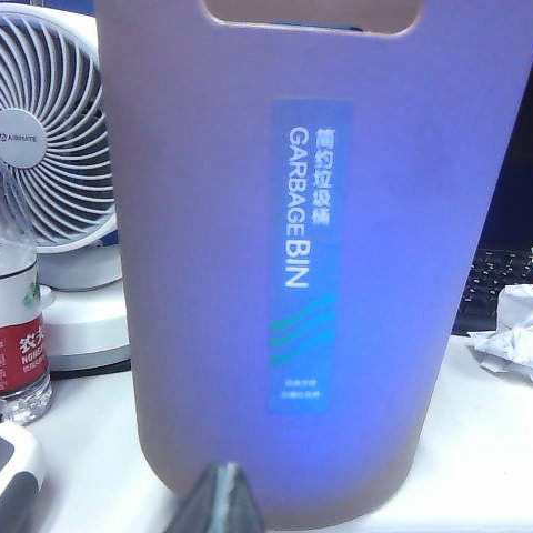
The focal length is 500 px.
Prompt: How much more forward travel do the fingers need to be level with the small fan?
Response: 0.328 meters

Prompt: The small fan sideways from the fingers: how far?
Response: 0.183 meters to the left

